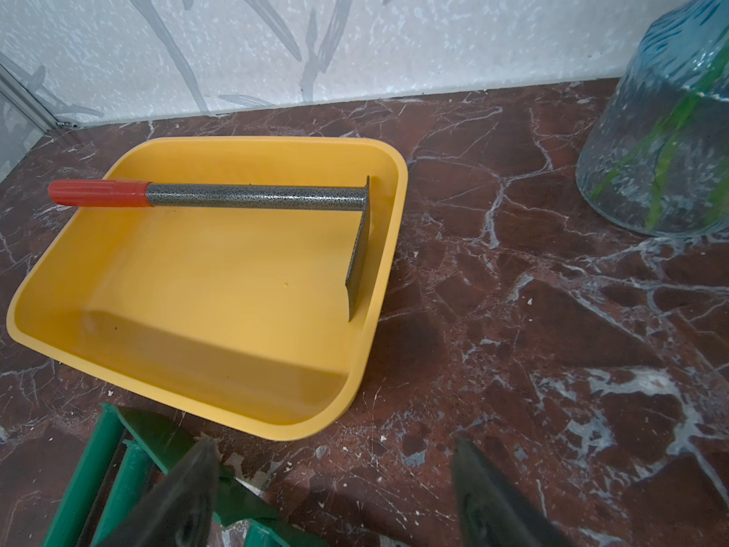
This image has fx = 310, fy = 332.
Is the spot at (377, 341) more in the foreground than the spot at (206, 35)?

yes

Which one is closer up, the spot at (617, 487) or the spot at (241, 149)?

the spot at (617, 487)

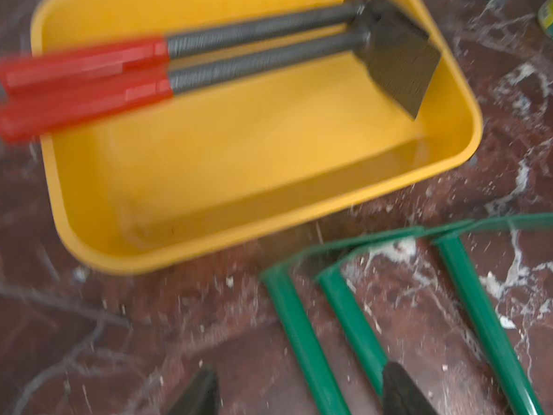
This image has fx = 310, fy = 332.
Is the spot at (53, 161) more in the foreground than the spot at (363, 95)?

yes

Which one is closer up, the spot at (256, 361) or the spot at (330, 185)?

the spot at (256, 361)

